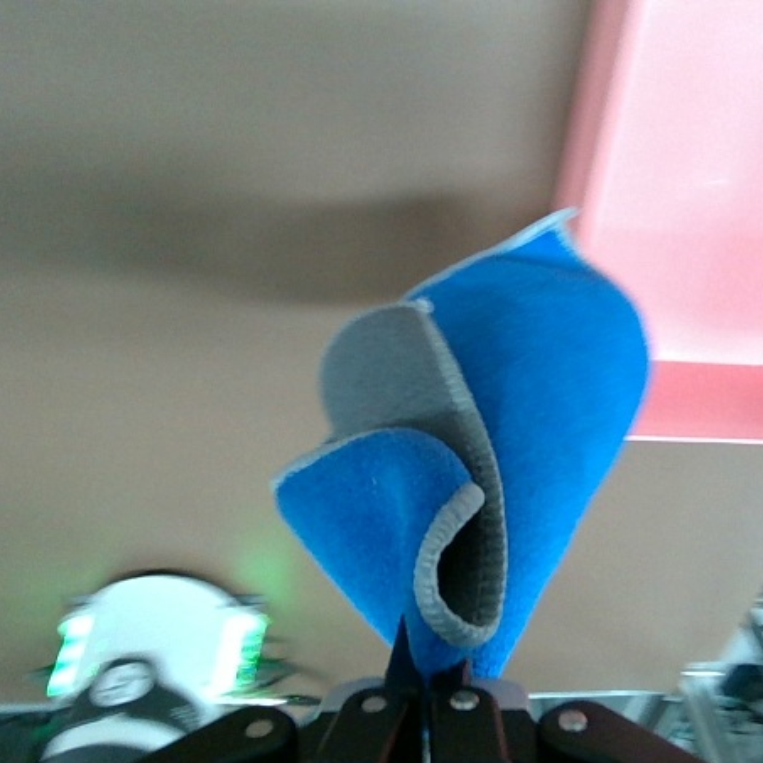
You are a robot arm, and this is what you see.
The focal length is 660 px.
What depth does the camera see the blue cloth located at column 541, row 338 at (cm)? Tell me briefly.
21.7 centimeters from the camera.

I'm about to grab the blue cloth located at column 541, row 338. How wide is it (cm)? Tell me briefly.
About 9.3 centimeters across.

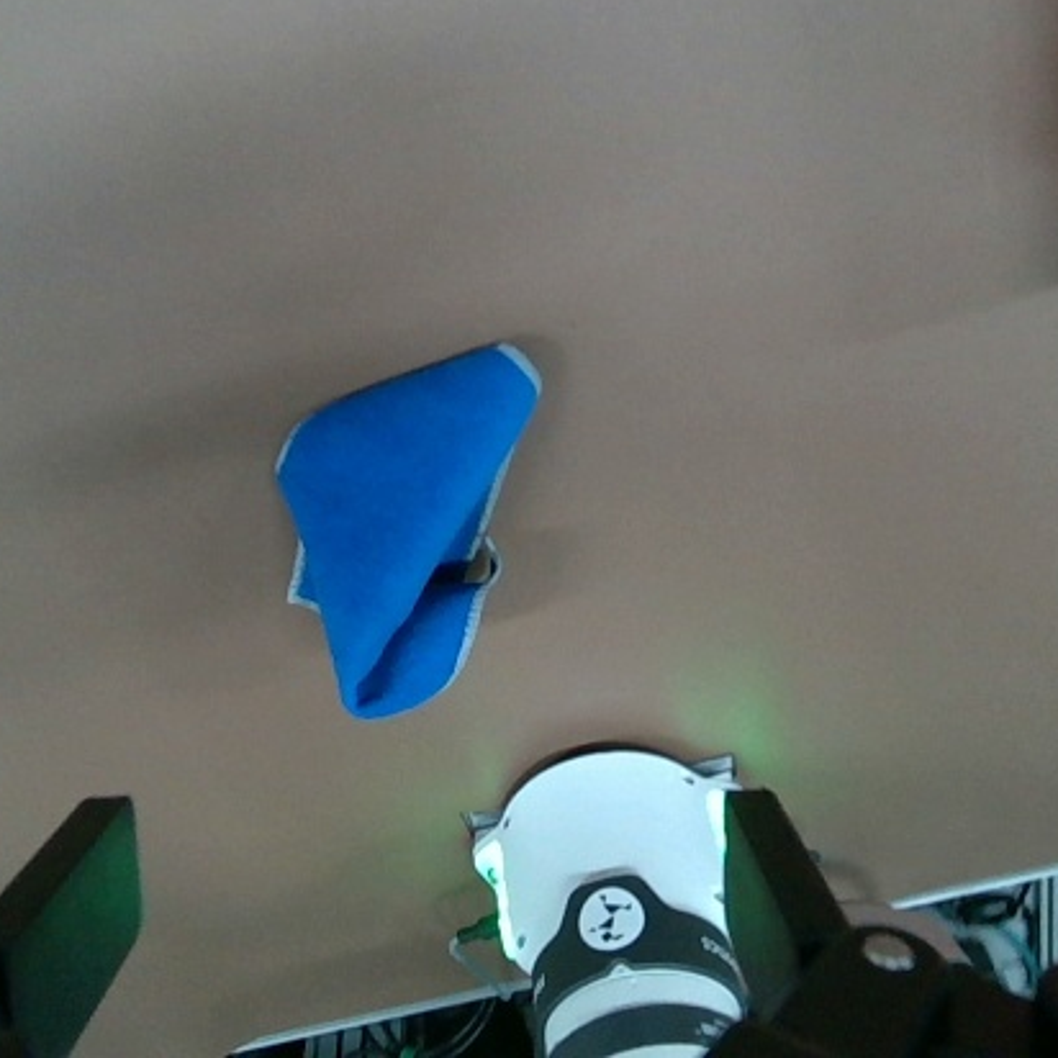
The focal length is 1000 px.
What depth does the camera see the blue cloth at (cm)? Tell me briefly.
48.8 centimeters from the camera.

